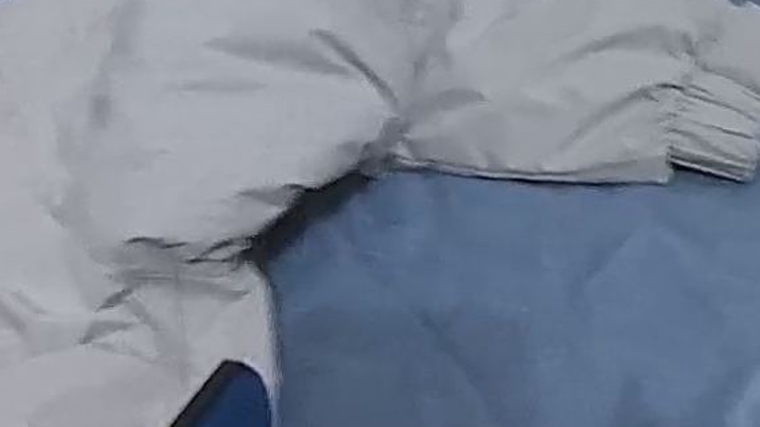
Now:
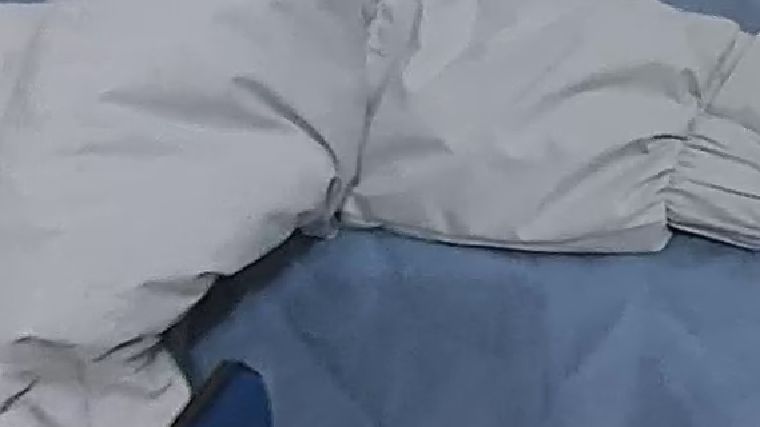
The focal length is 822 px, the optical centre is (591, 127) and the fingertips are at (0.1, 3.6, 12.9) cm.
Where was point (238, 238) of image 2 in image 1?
[316, 161]
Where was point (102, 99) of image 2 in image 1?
[200, 46]
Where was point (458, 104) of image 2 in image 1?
[493, 62]
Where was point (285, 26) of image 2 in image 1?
out of view
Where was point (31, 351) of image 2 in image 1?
[138, 251]
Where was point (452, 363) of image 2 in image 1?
[488, 272]
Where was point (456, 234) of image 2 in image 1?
[492, 168]
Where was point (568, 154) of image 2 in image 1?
[587, 101]
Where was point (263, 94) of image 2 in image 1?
[336, 45]
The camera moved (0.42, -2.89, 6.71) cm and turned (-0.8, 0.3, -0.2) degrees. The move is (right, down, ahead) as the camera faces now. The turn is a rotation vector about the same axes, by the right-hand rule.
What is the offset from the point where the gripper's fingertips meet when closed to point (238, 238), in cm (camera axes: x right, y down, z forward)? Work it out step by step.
Same point in image 1: (316, 161)
Lens distortion: too large to triangulate
Depth by eye ≈ 25.8 cm
Right of the camera ≈ -11.9 cm
Down from the camera ≈ 3.7 cm
Offset = (right, down, depth) - fingertips = (-11.9, 3.7, 25.8) - (0.1, 3.6, 12.9) = (-12.0, 0.1, 12.9) cm
Is that point where the fingertips would close? no
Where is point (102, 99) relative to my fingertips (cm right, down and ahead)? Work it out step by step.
Same point in image 1: (200, 46)
Lens distortion: too large to triangulate
Depth by eye ≈ 24.6 cm
Right of the camera ≈ -16.8 cm
Down from the camera ≈ -1.0 cm
Offset = (right, down, depth) - fingertips = (-16.8, -1.0, 24.6) - (0.1, 3.6, 12.9) = (-16.9, -4.6, 11.7) cm
Is that point where the fingertips would close? no
